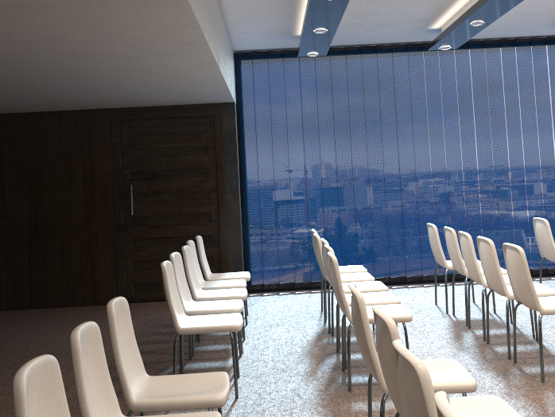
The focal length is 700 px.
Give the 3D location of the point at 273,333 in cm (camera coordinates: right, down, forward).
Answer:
(-4, 116, 670)

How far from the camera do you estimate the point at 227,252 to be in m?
8.85

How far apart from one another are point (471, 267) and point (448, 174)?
3.16 metres

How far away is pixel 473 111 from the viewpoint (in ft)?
30.2

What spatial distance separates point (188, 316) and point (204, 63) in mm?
2123

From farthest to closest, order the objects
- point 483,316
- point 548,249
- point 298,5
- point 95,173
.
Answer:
point 95,173
point 548,249
point 298,5
point 483,316

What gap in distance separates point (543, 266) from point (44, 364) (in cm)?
801

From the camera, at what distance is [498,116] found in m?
9.05

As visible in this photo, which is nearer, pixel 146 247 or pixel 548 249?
pixel 548 249

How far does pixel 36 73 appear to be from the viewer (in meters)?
5.96

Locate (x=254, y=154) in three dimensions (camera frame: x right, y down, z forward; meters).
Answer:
(-0.30, -0.70, 9.06)

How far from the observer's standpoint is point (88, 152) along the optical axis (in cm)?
879

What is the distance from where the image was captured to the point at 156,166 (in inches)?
348

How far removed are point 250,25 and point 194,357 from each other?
3.63m

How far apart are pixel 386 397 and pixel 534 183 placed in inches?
261

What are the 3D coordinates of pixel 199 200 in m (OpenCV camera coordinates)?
(-0.99, -0.11, 8.88)

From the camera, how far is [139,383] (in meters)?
3.50

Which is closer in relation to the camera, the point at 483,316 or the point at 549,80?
the point at 483,316

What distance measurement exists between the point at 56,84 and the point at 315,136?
357cm

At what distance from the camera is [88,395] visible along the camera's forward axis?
2793 mm

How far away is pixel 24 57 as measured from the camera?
5.23 meters

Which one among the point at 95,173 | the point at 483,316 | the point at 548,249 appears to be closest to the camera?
the point at 483,316

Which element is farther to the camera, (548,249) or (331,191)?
(331,191)
